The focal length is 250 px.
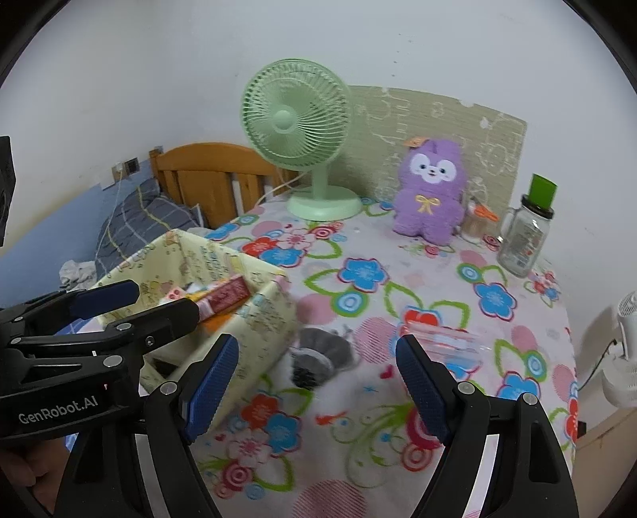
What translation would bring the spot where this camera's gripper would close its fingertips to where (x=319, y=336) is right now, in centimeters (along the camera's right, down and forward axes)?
(0.2, 2.5, 10.7)

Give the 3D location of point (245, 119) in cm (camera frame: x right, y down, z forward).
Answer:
(-13.6, -29.5, 38.9)

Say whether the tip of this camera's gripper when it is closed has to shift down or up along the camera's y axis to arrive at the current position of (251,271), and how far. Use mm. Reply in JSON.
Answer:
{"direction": "up", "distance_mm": 38}

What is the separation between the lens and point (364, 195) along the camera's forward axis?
0.60 m

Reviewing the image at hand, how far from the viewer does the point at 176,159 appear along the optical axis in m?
0.91

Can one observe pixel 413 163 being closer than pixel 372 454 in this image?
No

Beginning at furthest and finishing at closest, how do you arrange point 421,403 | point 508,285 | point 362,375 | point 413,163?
point 413,163 → point 508,285 → point 362,375 → point 421,403

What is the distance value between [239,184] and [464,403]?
907 millimetres

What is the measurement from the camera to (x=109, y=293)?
0.404 ft

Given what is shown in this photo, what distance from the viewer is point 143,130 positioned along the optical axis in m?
0.93

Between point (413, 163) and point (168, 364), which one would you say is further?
point (413, 163)

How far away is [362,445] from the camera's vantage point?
6.93 inches

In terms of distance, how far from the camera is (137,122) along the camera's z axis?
0.87 meters

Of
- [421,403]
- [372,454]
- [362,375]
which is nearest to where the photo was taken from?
[421,403]

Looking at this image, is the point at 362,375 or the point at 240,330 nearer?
the point at 240,330

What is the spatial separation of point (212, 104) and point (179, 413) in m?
0.94

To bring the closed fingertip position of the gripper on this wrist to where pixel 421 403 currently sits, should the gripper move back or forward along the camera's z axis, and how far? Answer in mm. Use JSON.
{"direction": "back", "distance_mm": 51}

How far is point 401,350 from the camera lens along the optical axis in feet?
0.35

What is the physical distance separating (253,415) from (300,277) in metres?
0.21

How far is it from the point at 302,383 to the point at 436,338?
14.9 cm

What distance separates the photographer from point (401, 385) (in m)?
0.22

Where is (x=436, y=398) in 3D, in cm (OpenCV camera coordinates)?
(4.1, 4.2, 6.8)

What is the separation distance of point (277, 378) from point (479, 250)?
43.0 cm

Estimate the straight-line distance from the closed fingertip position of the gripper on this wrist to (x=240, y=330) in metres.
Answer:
0.07

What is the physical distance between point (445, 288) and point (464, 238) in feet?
0.61

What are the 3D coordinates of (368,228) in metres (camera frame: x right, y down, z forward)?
(0.101, -0.087, 0.467)

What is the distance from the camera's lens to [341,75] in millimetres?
436
